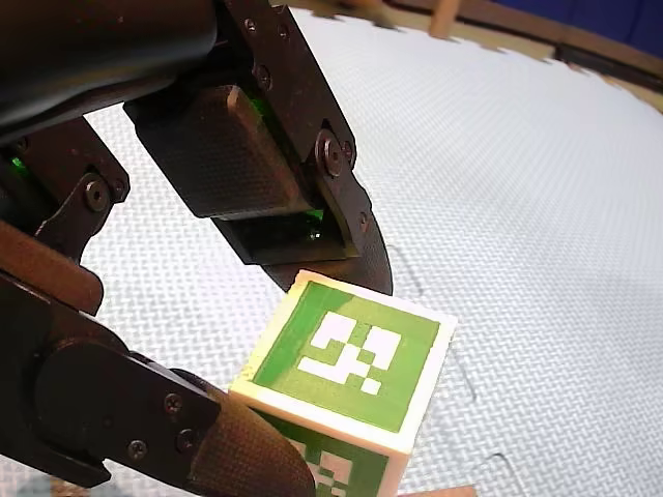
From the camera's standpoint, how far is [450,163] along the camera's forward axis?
1.258 feet

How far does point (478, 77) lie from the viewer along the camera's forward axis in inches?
19.99

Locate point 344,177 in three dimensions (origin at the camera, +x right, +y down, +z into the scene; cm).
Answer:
(1.0, -1.9, 13.0)

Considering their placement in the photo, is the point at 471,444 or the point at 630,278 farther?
the point at 630,278

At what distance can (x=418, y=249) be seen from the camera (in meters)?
0.314

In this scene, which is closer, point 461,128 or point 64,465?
point 64,465

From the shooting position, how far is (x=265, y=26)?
0.105 metres

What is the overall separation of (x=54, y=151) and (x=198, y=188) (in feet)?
0.091

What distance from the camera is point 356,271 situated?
143 millimetres

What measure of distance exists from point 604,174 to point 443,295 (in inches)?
8.76

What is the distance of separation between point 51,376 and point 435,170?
319mm

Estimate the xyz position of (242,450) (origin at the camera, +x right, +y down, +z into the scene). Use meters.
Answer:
(-0.007, 0.025, 0.099)

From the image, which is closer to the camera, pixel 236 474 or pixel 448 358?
pixel 236 474

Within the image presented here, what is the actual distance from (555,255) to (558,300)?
0.039 meters

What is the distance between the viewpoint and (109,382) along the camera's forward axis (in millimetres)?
86

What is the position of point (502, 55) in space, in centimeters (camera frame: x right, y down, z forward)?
(18.7, -19.8, 56.8)

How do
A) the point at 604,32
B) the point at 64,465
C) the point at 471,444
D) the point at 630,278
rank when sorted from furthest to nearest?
the point at 604,32, the point at 630,278, the point at 471,444, the point at 64,465

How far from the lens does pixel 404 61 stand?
491 mm

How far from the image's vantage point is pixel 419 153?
15.06 inches

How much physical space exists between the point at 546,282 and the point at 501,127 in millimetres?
165

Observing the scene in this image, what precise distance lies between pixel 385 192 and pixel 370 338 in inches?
8.95

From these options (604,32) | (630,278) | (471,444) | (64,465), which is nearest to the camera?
(64,465)

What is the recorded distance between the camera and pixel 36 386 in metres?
0.079
